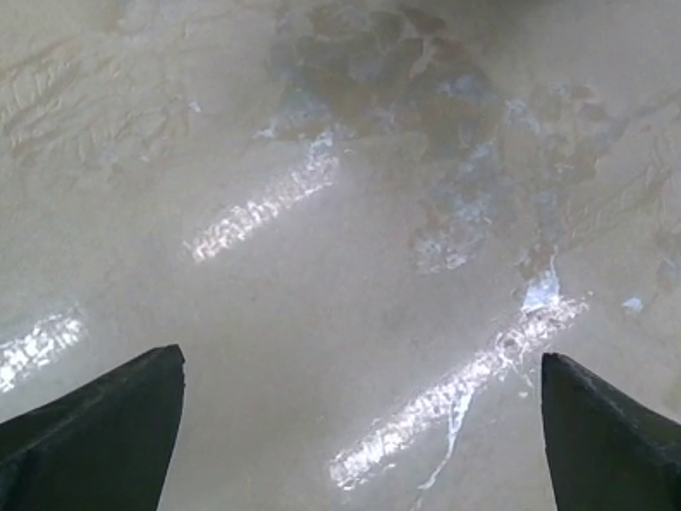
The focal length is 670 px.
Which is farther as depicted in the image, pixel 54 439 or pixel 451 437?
pixel 451 437

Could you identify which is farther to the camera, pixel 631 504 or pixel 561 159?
pixel 561 159

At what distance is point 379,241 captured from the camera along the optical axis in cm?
29.4

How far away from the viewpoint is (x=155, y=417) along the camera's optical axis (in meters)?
0.132

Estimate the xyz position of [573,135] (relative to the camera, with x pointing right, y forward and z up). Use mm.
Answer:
(112, 315, 58)

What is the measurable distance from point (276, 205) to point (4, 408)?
5.15 inches

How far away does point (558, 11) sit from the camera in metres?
0.321

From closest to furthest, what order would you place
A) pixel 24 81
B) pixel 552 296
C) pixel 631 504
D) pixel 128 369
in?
pixel 631 504
pixel 128 369
pixel 24 81
pixel 552 296

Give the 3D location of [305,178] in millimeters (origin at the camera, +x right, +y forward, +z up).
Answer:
(-15, 293, 34)

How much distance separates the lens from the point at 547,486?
0.293 meters

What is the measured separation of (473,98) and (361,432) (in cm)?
15.9

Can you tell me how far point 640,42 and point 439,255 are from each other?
15.5cm

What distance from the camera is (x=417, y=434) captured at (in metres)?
0.287

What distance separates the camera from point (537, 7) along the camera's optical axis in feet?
1.048

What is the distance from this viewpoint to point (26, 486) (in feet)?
0.287

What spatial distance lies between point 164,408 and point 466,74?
22.8 centimetres

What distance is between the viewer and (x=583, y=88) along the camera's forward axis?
31.8cm

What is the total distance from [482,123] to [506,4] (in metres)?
0.062

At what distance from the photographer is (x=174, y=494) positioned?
27.1 cm

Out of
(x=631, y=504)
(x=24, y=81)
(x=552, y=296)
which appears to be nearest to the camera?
(x=631, y=504)

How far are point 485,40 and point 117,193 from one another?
0.180 meters

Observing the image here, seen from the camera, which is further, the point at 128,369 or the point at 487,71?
the point at 487,71

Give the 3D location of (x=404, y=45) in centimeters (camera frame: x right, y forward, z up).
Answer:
(3.0, 30.7, 9.7)
